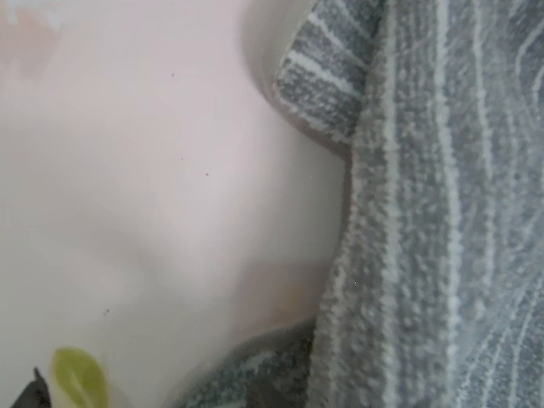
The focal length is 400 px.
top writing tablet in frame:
no
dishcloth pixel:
x=509, y=138
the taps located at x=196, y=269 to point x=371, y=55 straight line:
not in frame
